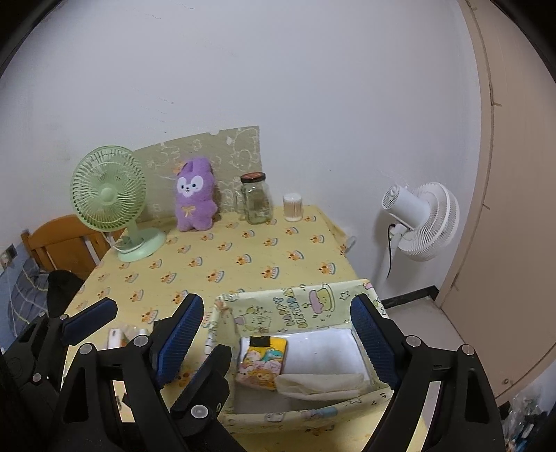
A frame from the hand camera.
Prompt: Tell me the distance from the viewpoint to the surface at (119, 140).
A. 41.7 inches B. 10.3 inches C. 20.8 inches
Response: C

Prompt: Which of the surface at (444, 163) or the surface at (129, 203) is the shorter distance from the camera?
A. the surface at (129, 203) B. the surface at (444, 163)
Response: A

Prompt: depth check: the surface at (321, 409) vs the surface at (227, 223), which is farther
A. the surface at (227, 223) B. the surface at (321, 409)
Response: A

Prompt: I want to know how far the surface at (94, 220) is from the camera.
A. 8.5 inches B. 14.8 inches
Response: B

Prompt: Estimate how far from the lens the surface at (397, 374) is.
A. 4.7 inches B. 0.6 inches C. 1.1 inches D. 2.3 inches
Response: D

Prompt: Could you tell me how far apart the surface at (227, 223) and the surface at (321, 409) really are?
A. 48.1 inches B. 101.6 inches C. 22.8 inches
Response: C

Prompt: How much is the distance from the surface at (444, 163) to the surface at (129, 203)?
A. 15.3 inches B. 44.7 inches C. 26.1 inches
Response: B

